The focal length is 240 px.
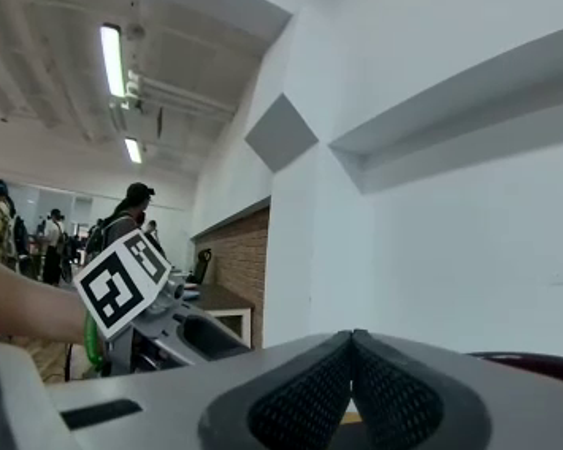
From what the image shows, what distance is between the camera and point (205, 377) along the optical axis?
0.251ft

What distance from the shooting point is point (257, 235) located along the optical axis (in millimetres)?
1762

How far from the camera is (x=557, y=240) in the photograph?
25.2cm

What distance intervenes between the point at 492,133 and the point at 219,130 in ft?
12.515

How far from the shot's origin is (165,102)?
2812mm

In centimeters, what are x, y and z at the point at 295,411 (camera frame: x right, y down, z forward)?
(0.1, 6.3, 7.2)

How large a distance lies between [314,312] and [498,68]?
2.465 ft

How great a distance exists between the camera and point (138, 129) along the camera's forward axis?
12.110 feet

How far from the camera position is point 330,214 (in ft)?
2.379

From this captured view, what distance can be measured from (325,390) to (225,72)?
298.2 centimetres

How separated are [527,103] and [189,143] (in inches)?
183.37

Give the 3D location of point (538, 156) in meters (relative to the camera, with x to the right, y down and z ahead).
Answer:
(0.504, -0.141, 0.288)

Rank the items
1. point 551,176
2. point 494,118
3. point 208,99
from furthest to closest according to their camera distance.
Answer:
point 208,99, point 494,118, point 551,176

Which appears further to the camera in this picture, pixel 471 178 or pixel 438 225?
pixel 438 225

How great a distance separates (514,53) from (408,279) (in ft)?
1.928

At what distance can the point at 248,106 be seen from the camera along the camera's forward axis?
2.172m

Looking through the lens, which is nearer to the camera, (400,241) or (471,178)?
(471,178)

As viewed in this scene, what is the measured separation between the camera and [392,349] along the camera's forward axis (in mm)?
88

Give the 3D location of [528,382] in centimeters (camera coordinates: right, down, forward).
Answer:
(7.0, 5.2, 4.0)

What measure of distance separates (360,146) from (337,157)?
8.7cm

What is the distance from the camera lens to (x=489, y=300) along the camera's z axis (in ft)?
1.215

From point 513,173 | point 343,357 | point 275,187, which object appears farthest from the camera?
point 275,187

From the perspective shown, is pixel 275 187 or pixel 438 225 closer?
pixel 438 225
